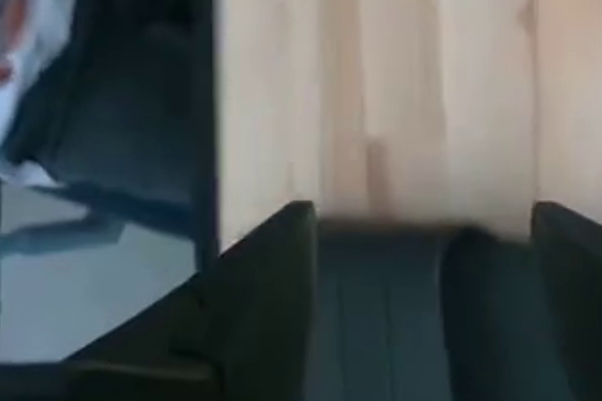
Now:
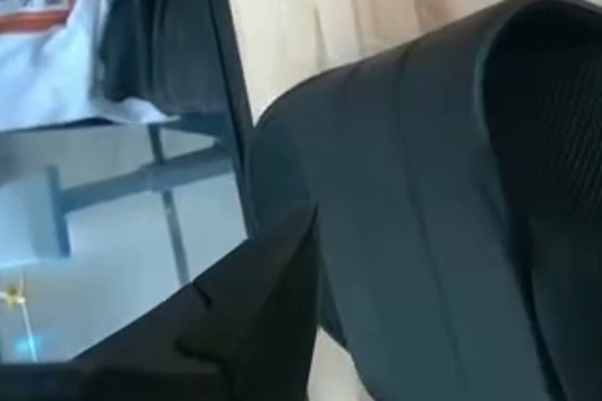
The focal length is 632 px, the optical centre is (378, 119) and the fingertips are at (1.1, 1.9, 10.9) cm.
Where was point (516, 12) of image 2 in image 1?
[457, 234]
